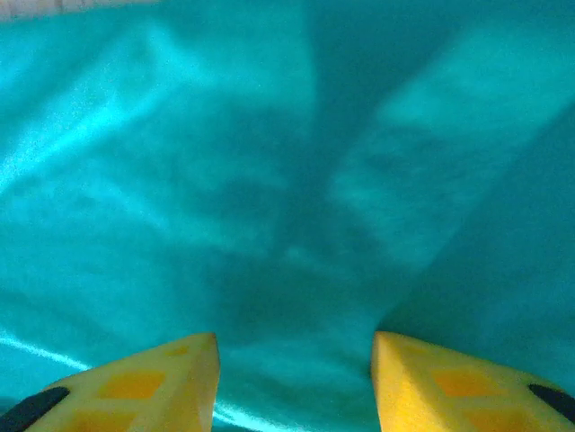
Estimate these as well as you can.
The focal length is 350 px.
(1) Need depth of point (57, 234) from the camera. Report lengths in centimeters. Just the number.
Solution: 10.7
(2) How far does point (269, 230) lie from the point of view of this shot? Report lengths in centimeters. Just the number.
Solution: 8.9
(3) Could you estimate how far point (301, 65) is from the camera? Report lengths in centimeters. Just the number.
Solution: 7.6
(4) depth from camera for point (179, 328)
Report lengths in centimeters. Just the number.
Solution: 10.6
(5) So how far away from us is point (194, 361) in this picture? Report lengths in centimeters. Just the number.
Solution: 7.5
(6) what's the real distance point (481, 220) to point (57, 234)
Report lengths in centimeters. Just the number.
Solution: 11.7
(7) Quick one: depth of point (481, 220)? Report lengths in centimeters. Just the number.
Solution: 7.6
